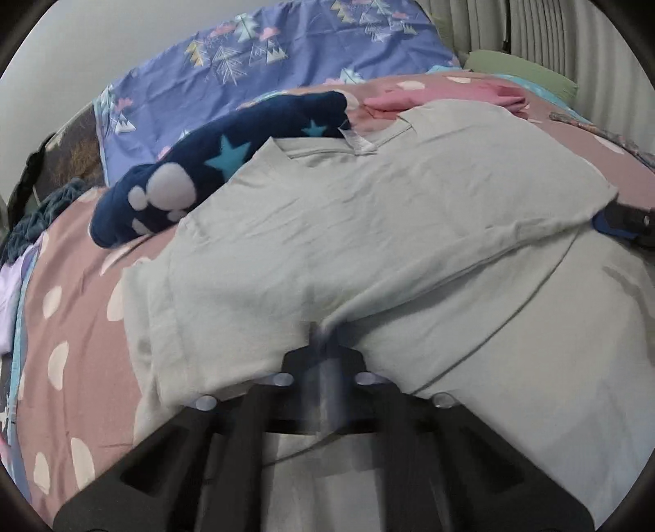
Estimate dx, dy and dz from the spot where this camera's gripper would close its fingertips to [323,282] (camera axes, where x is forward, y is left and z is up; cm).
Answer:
(0.8, 0.1, 2.6)

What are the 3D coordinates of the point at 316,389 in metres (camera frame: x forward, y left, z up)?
(0.083, 0.003, -0.045)

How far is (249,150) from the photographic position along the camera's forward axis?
9.21 inches

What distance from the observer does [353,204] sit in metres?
0.17

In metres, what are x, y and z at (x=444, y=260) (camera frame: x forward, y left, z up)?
(0.126, -0.065, 0.003)

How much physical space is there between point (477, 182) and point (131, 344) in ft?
0.93

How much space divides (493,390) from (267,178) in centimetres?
23.0

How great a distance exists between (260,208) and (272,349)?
0.12 m

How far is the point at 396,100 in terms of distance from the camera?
13.70 inches

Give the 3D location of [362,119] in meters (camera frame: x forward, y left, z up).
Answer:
(0.410, -0.070, 0.272)

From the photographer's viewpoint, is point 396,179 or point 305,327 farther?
point 396,179

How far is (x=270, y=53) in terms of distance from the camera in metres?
0.63

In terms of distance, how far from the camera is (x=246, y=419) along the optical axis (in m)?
0.06

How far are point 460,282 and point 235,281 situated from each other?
13.2 cm

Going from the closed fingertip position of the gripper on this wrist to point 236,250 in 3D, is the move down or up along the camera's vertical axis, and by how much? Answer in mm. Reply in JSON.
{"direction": "up", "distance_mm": 46}

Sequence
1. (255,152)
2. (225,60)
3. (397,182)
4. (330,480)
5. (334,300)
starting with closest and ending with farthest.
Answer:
(330,480) < (334,300) < (397,182) < (255,152) < (225,60)

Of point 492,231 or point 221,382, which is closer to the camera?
point 221,382

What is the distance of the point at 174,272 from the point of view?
6.61 inches

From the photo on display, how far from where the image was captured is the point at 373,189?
181 mm

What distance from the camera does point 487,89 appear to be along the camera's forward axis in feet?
0.91

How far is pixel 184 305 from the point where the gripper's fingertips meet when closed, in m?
0.09

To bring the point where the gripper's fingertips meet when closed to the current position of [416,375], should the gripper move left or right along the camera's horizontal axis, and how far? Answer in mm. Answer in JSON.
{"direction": "right", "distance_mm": 41}

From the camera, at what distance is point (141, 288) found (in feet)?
0.52

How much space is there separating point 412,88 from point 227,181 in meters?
0.49

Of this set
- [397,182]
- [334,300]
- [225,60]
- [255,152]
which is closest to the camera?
[334,300]

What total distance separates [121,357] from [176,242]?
0.11 metres

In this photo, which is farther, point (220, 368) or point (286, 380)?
point (220, 368)
